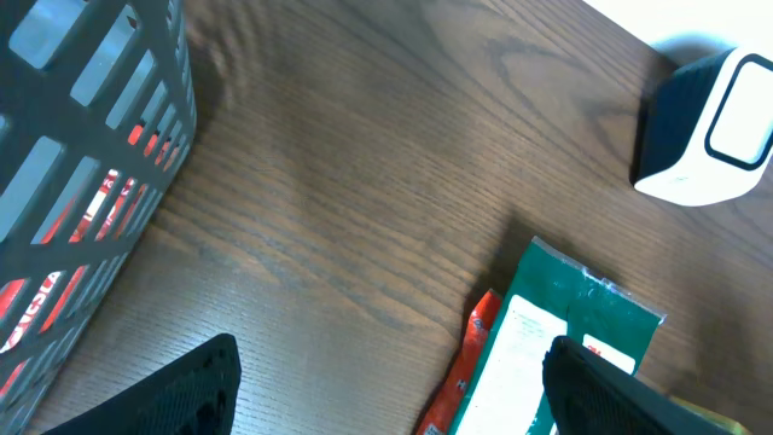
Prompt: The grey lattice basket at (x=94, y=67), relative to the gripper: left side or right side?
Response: Left, that's it.

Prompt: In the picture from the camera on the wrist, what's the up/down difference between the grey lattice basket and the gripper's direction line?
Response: Estimate: 6.4 cm up.

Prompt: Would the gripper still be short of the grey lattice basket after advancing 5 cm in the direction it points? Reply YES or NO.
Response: NO

